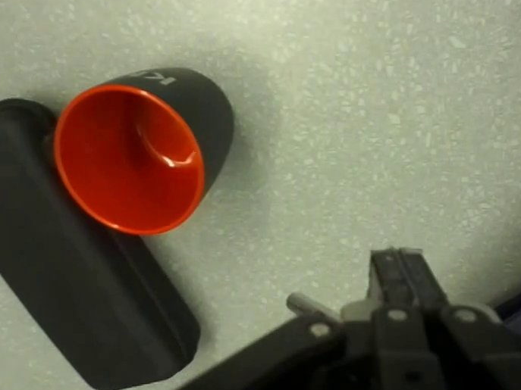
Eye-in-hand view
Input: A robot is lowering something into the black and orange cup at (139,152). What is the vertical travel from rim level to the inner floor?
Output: 0.078 m
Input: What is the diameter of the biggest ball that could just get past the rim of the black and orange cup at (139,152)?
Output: 0.084 m
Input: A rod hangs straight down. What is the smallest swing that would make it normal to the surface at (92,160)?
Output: 84°
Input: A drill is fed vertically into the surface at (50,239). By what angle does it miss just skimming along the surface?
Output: 89°
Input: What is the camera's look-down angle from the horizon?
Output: 61°
